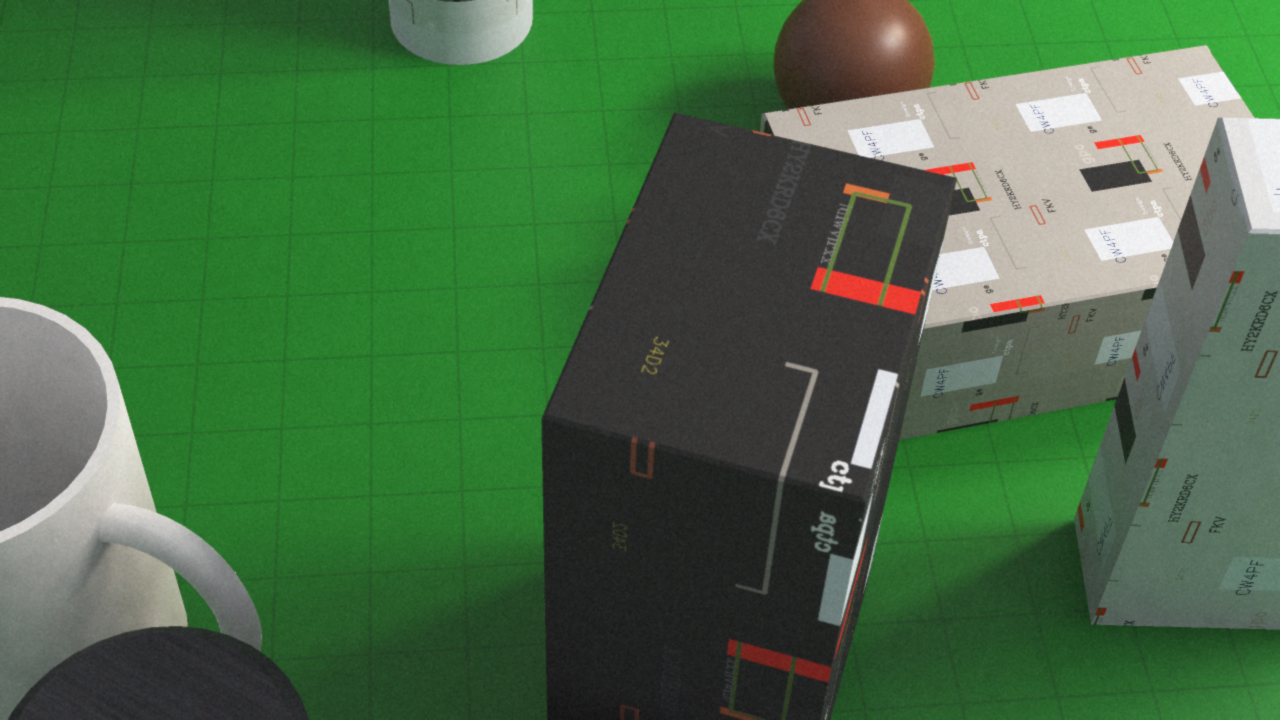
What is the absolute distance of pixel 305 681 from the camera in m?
0.535

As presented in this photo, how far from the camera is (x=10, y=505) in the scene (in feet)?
1.787

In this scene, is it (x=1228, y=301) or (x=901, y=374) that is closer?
(x=901, y=374)

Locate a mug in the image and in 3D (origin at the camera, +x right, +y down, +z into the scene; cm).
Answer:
[93, 523], at (-13.2, 4.0, 45.6)

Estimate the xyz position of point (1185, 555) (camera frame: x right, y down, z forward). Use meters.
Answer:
(0.152, 0.055, 0.525)

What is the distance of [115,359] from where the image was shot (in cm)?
60.8

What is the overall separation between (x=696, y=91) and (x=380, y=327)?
15.9 cm

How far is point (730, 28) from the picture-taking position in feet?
2.365

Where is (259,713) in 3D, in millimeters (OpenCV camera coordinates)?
(-79, 74, 392)

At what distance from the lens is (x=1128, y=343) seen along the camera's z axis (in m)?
0.586

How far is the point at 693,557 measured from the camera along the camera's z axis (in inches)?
15.85

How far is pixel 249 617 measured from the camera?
47.2cm

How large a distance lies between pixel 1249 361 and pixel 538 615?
8.42 inches

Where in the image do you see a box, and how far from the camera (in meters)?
[733, 428], 0.380 meters

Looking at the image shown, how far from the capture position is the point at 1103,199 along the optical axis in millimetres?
589

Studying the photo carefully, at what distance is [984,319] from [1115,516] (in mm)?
70

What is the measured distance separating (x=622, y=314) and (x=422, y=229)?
0.861ft

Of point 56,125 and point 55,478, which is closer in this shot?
point 55,478
